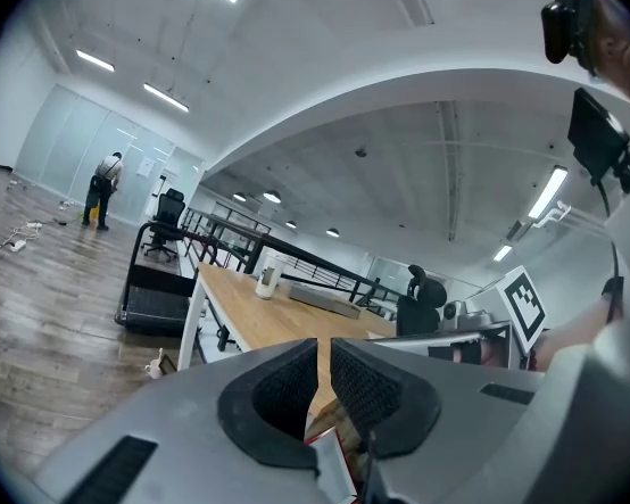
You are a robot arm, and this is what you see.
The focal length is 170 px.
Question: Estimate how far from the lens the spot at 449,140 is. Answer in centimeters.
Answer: 190.2

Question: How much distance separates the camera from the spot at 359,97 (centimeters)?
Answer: 94.0

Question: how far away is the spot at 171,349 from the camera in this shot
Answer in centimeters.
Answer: 87.9

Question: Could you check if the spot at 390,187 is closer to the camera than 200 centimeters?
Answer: No

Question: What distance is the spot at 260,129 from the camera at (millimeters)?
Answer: 1963

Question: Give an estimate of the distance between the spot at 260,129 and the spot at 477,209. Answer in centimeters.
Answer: 444.2

